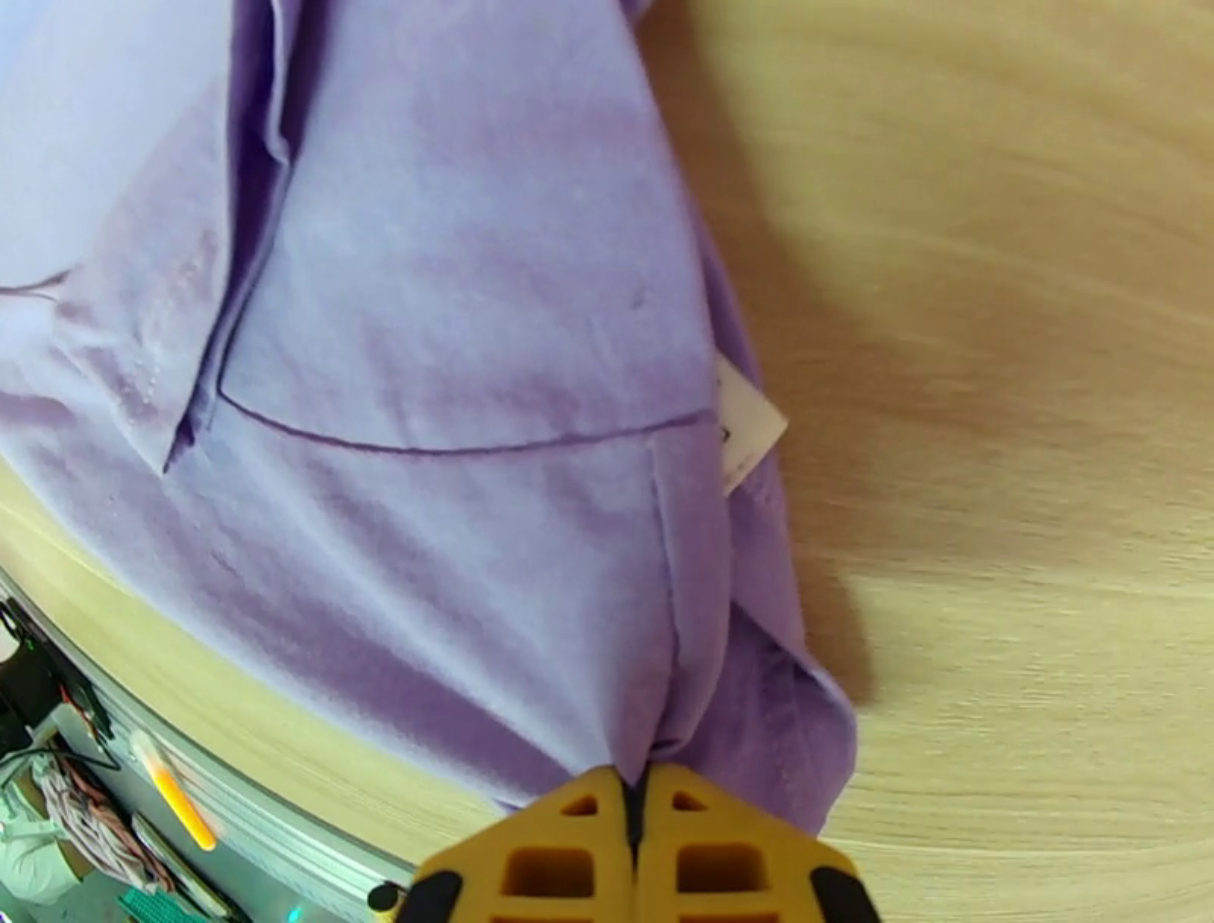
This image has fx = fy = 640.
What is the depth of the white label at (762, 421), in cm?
10.5
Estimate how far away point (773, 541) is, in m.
0.108
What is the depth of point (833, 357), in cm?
9.7
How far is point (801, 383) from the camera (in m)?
0.100
